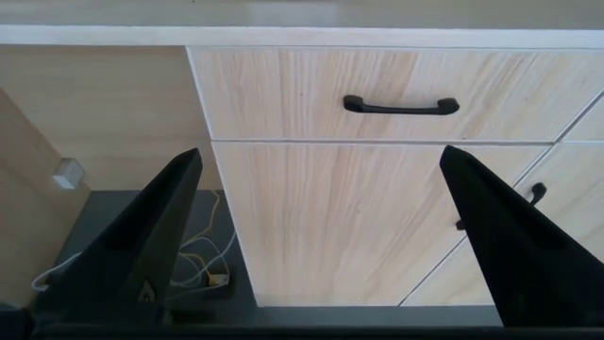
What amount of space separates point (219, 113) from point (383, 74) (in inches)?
7.81

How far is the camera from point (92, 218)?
1.195 meters

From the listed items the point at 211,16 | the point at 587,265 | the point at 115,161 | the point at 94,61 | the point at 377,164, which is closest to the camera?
the point at 587,265

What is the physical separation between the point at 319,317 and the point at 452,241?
53.0 centimetres

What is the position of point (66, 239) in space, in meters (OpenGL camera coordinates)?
(-0.880, -0.276, -1.151)

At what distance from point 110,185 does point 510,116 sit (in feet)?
4.052

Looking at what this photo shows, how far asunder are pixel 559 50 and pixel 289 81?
290mm

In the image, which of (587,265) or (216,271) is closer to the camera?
(587,265)

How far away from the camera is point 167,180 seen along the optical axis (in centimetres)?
9.8

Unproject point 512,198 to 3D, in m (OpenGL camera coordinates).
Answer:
(0.062, -0.010, -0.090)

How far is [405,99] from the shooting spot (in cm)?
37.5

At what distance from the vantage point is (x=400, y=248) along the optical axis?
2.229 ft

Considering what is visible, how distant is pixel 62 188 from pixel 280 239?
100.5 cm

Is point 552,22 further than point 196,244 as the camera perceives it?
No

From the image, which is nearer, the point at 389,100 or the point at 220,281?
the point at 389,100

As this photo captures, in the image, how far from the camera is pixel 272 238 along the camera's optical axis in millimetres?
649

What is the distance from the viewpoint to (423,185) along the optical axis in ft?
1.700

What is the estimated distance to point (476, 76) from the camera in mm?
353

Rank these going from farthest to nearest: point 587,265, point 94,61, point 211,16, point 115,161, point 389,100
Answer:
1. point 115,161
2. point 94,61
3. point 389,100
4. point 211,16
5. point 587,265

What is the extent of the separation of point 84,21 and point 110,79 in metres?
0.637

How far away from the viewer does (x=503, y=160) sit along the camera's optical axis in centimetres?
48.3

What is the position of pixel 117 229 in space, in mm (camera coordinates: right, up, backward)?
(-46, -16, -78)

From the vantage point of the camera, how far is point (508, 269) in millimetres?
83
